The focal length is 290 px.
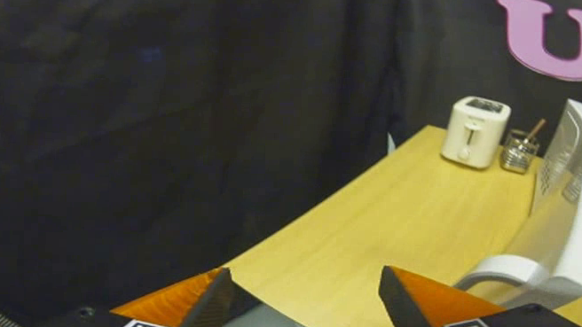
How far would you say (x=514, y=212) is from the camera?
43.2cm

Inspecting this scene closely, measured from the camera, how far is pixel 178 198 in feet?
1.767

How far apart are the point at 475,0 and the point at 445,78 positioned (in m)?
0.306

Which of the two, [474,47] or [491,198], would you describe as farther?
[474,47]

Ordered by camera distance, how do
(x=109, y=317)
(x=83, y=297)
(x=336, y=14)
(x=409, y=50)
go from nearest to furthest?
(x=109, y=317), (x=83, y=297), (x=336, y=14), (x=409, y=50)

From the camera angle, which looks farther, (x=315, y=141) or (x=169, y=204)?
(x=315, y=141)

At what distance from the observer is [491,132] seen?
0.488 meters

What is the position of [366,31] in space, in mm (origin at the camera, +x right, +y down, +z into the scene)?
(202, -415, 681)

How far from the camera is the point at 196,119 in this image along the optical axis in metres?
0.507

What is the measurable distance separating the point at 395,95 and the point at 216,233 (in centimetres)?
70.9

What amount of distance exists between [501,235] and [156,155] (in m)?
0.644

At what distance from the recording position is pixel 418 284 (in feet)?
0.356

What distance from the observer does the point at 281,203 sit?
2.390 ft

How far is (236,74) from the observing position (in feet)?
1.717

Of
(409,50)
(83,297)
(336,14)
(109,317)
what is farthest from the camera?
(409,50)

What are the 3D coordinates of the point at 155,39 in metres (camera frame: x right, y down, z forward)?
(-0.230, -0.238, 0.396)

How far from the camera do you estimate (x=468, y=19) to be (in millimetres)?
591

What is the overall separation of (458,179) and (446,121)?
31.1 cm

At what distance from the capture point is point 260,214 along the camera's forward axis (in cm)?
69.6

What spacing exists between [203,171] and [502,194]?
25.26 inches

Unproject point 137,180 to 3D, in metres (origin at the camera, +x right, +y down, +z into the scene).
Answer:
(-0.283, 0.033, 0.468)

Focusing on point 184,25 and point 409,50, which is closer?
point 184,25

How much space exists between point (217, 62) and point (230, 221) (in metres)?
0.400
